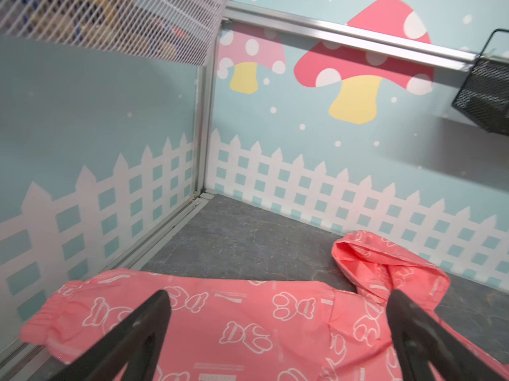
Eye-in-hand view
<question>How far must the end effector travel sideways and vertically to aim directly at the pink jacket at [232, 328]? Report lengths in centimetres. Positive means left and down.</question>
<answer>[6.1, 22.4]</answer>
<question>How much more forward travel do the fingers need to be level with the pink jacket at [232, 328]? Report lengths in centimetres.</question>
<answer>12.4</answer>
